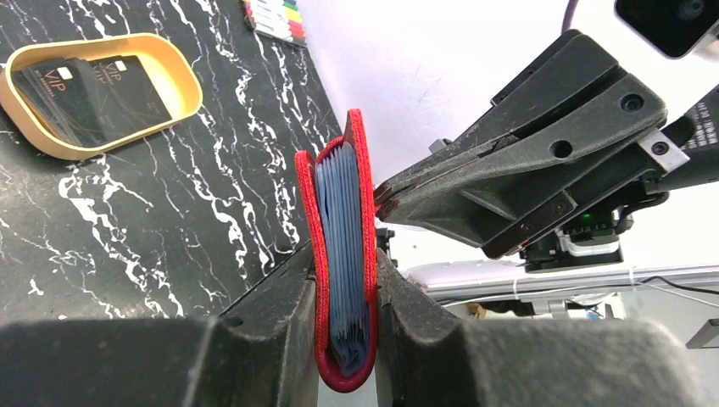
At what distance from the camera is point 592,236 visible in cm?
28.5

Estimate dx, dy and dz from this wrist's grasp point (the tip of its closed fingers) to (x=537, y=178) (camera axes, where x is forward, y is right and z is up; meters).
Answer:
(0.026, 0.092, 0.031)

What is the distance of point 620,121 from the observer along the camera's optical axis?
5.89 inches

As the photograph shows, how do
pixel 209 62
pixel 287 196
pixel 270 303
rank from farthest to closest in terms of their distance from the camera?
pixel 287 196 → pixel 209 62 → pixel 270 303

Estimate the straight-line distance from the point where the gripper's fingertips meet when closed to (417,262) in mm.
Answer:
412

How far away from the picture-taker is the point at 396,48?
71.6cm

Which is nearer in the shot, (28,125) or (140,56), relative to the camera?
(28,125)

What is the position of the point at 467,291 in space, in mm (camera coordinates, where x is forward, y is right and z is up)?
(835, 262, -192)

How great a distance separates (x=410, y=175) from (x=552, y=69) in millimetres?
85

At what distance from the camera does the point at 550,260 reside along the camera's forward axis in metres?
0.489

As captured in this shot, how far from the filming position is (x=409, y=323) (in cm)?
7.1

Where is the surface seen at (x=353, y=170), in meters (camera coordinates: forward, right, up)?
(0.110, 0.000, 0.011)

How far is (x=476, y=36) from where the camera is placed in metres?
0.647

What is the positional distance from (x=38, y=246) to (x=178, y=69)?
253 mm

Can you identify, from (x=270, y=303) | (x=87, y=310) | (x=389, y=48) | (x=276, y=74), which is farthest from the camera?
(x=389, y=48)

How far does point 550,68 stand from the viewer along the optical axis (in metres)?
0.164

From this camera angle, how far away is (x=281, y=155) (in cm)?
62.6

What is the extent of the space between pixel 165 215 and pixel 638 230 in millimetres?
766

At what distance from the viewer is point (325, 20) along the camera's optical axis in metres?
0.758

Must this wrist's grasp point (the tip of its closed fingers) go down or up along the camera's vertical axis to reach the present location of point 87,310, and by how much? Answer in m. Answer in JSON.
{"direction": "down", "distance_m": 0.082}

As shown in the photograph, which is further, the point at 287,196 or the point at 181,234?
the point at 287,196

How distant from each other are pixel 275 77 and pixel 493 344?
69.1cm

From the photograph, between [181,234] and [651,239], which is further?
[651,239]

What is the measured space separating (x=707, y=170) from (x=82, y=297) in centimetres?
49.1

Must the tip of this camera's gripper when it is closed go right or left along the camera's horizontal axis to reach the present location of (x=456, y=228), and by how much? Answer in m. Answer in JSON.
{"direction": "right", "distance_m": 0.053}

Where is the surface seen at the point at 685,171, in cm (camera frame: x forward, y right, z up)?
(20.6, 18.9, 2.0)

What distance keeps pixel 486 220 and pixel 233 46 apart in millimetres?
548
